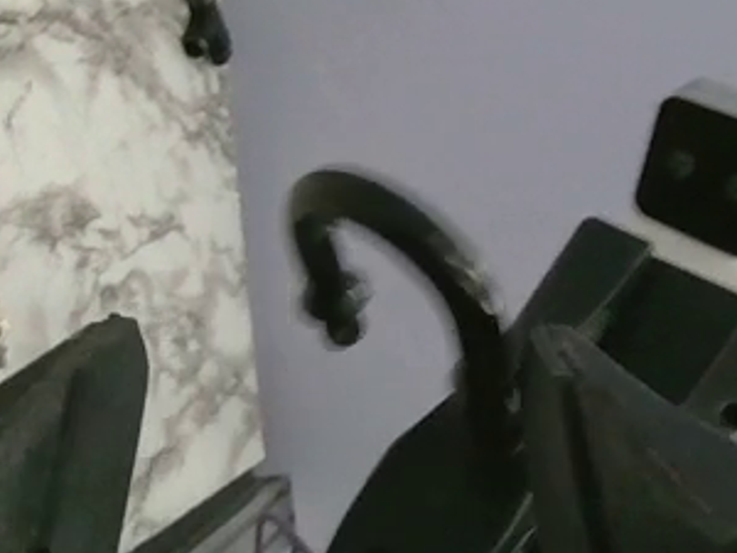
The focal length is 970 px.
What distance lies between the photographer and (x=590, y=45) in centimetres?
85.7

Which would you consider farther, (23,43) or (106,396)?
(23,43)

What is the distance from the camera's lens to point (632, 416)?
102 mm

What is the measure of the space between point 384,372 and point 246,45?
33.6cm

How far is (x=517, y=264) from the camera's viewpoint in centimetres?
87.0

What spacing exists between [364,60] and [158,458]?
0.43 meters

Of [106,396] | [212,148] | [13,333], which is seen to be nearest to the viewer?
[106,396]

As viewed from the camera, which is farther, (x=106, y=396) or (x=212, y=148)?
(x=212, y=148)

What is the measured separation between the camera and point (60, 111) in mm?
558

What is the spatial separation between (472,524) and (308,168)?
74.7cm

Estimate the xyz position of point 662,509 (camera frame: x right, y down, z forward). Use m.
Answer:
(0.025, 0.020, 0.082)

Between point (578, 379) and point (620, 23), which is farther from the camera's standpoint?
point (620, 23)

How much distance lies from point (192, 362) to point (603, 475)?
0.65 m

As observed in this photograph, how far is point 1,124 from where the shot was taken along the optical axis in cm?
49.2

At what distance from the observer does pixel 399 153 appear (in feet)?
2.92

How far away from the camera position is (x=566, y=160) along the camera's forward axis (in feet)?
2.83

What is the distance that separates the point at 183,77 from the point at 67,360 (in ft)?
2.23

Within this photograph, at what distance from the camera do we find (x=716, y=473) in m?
0.09

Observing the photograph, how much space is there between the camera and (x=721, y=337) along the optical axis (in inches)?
9.85

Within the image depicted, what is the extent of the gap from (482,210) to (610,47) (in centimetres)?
18.5

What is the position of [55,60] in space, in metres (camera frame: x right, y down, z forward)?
(-0.183, -0.127, 0.557)

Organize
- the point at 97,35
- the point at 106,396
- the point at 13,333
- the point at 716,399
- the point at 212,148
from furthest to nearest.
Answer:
the point at 212,148 > the point at 97,35 > the point at 13,333 > the point at 716,399 > the point at 106,396

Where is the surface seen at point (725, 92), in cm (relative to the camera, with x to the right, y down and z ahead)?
(10.7, -5.5, 28.3)
